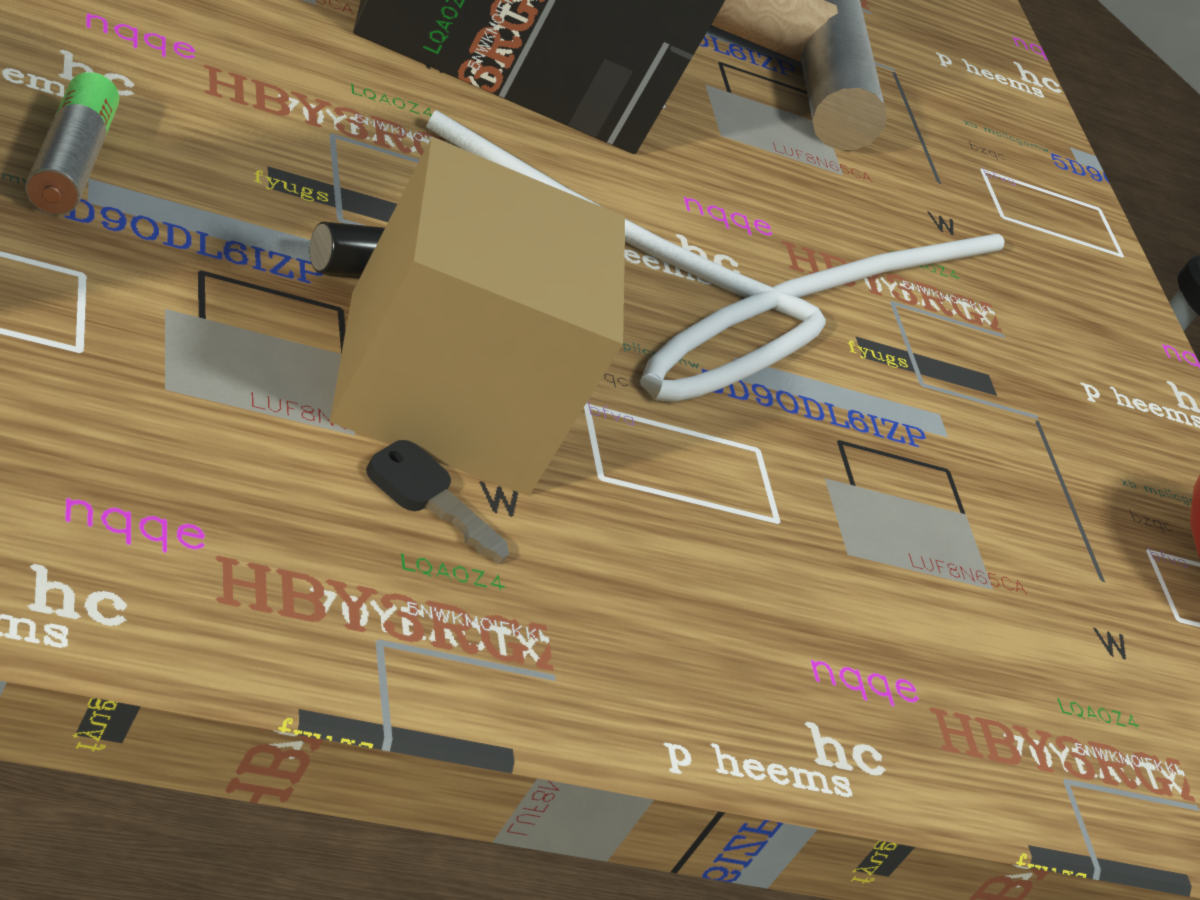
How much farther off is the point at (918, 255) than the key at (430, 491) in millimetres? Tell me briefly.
Roughly 200 mm farther from the camera.
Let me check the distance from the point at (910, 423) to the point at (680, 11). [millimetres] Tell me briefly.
150 mm or so.
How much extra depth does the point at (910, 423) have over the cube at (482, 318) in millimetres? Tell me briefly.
Roughly 148 mm.
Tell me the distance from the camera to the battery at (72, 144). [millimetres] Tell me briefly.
The battery at (72, 144) sits about 576 mm away.
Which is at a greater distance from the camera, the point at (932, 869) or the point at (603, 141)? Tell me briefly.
The point at (603, 141) lies farther out.
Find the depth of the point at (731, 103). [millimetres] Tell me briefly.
790 mm from the camera.
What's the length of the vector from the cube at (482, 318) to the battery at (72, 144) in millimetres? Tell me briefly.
About 124 mm.
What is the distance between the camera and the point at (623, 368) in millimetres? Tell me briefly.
643 mm or so.
